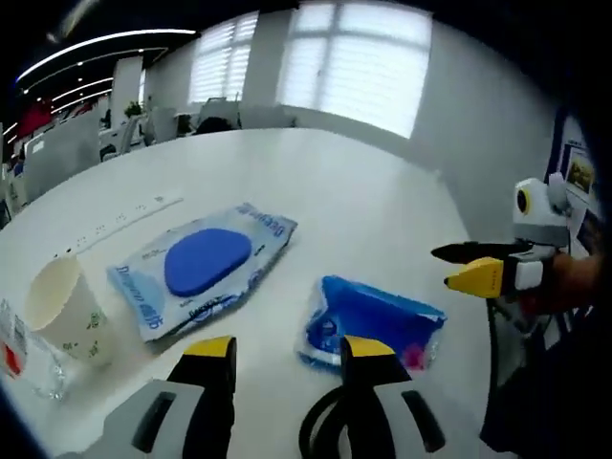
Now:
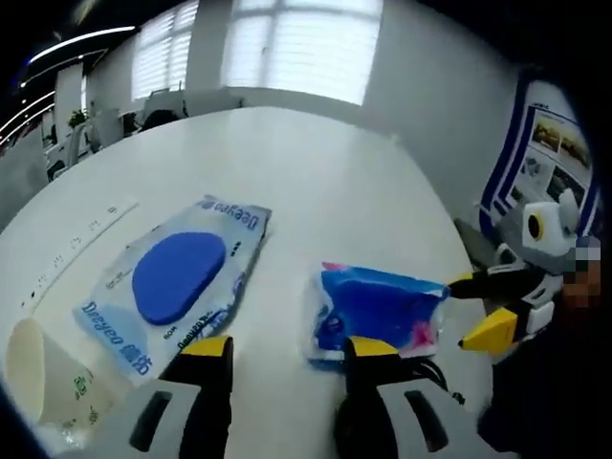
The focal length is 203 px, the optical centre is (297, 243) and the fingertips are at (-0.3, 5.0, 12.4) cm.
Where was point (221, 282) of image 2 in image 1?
[241, 273]
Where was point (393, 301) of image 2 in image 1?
[389, 318]
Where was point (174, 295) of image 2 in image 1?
[198, 275]
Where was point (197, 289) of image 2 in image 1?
[219, 274]
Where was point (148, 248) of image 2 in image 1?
[185, 235]
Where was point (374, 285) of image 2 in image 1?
[370, 298]
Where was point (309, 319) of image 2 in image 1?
[306, 318]
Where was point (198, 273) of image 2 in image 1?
[223, 262]
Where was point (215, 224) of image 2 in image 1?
[247, 227]
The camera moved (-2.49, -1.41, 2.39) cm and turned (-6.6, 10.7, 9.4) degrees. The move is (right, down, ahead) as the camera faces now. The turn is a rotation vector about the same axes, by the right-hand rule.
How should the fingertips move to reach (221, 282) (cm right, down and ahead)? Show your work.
In image 1: (241, 273)
Lens distortion: too large to triangulate
Estimated depth: about 17.3 cm
Right of the camera: about -6.9 cm
Down from the camera: about 3.6 cm
Offset = (right, down, depth) - fingertips = (-6.9, 3.6, 17.3) - (-0.3, 5.0, 12.4) = (-6.6, -1.4, 4.9) cm
Would the fingertips close on that exact spot? no
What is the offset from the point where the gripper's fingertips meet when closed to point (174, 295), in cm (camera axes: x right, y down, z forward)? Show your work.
In image 1: (198, 275)
Lens distortion: too large to triangulate
Estimated depth: about 14.9 cm
Right of the camera: about -10.7 cm
Down from the camera: about 4.5 cm
Offset = (right, down, depth) - fingertips = (-10.7, 4.5, 14.9) - (-0.3, 5.0, 12.4) = (-10.4, -0.5, 2.5) cm
Would the fingertips close on that exact spot? no
